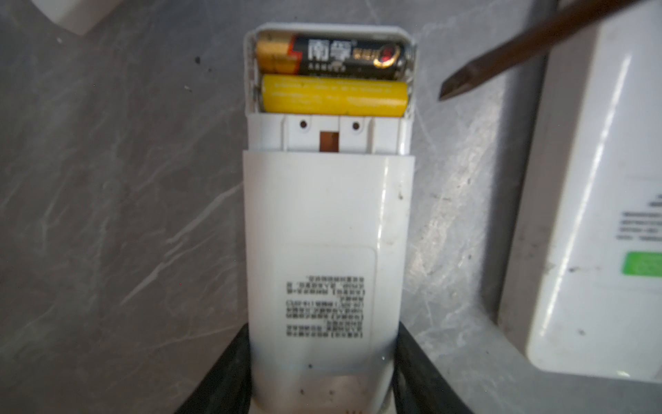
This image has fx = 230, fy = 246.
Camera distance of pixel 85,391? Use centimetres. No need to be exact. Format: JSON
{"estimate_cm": 12}
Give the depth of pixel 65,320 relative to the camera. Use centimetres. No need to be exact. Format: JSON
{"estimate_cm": 11}
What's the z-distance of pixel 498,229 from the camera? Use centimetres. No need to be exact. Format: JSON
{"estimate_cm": 8}
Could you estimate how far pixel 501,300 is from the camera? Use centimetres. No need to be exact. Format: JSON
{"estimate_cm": 9}
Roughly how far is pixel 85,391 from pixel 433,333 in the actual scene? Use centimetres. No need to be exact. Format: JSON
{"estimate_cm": 18}
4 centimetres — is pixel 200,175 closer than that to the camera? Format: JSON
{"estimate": false}
